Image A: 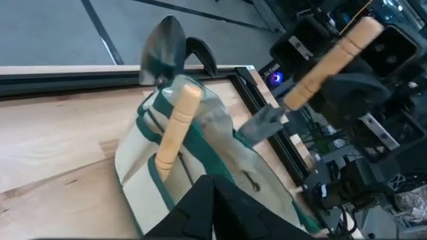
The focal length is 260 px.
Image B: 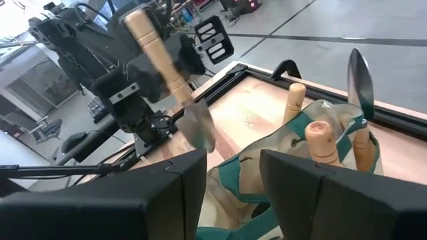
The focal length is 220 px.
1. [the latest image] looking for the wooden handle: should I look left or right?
left
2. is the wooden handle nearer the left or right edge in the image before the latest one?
right
